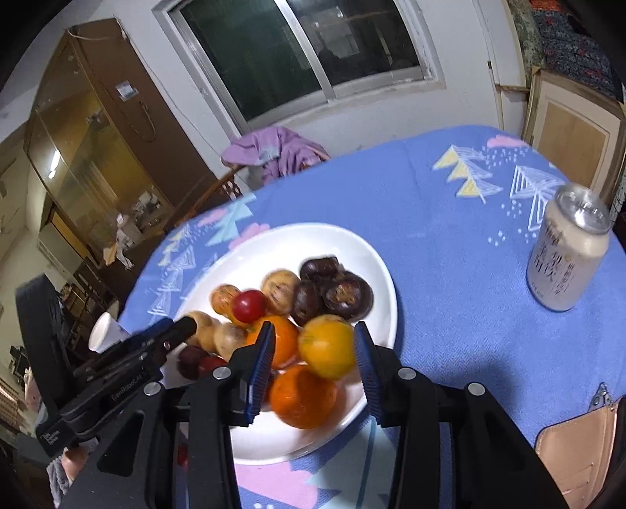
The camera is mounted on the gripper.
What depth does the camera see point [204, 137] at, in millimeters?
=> 1124 mm.
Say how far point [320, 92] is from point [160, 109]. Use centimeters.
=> 86.7 cm.
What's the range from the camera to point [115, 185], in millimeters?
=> 1200 mm.
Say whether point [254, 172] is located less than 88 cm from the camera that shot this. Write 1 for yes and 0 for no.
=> 0
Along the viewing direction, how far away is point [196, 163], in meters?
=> 1.169 m.
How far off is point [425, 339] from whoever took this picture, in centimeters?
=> 17.1 cm.
